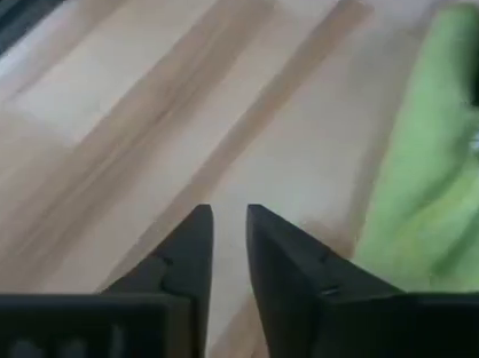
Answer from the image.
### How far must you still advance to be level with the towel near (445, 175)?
About 36 millimetres.

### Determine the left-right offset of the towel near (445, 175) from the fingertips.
Right: 87 millimetres.

